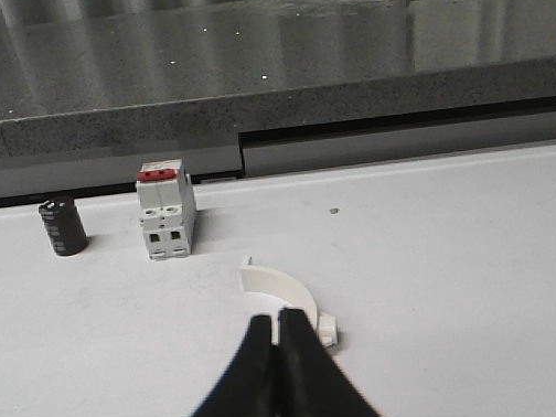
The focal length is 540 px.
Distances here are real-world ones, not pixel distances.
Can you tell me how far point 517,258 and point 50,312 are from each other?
1.172 feet

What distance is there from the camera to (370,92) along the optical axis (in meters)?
0.528

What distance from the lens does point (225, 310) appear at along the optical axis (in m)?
0.397

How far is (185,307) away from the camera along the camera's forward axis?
0.406 metres

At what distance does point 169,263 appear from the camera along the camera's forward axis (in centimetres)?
45.8

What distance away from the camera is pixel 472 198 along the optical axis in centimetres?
49.7

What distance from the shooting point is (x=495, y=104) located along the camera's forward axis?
57.0 centimetres

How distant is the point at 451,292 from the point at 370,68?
26.3 cm

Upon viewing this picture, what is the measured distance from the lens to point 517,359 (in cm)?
32.9

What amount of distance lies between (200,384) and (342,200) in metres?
0.242

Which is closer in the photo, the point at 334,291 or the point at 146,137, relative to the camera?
the point at 334,291

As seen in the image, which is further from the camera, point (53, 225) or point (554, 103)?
point (554, 103)

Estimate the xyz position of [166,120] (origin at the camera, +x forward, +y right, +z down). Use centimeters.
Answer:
(53.5, -11.0, -8.6)

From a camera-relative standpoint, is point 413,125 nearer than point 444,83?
No

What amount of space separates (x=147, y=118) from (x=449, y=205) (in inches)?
11.74

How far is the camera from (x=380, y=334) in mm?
358

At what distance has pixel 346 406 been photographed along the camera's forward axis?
78 mm

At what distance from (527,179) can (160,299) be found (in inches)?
13.86

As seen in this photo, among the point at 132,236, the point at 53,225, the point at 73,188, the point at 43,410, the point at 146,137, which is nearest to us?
the point at 43,410

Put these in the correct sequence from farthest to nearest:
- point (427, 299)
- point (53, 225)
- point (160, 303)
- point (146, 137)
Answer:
point (146, 137)
point (53, 225)
point (160, 303)
point (427, 299)

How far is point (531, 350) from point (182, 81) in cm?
42.5

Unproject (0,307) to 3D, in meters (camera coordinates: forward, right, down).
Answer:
(0.431, -0.219, 0.078)

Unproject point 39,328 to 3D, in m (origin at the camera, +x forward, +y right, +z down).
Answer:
(0.403, -0.176, 0.088)
